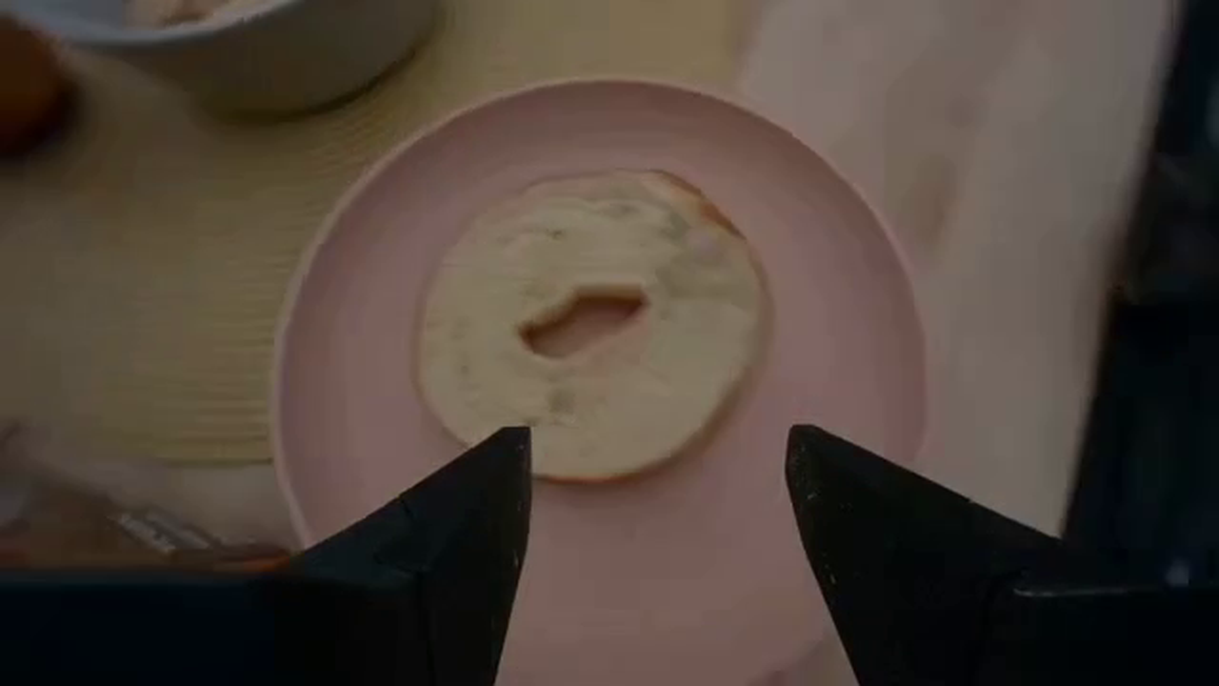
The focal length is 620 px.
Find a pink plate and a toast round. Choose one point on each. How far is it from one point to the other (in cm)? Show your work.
Pink plate: at (381, 267), depth ≈ 21.1 cm
Toast round: at (595, 326), depth ≈ 19.8 cm
Difference in the image plane ≈ 7.6 cm
Depth difference = 21.1 − 19.8 = 1.3 cm
Straight-line distance = √(difference in the image plane² + depth difference²) = √(7.6² + 1.3²) = 7.7 cm
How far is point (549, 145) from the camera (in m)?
0.227
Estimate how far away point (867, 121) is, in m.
0.240
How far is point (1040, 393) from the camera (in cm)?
20.2
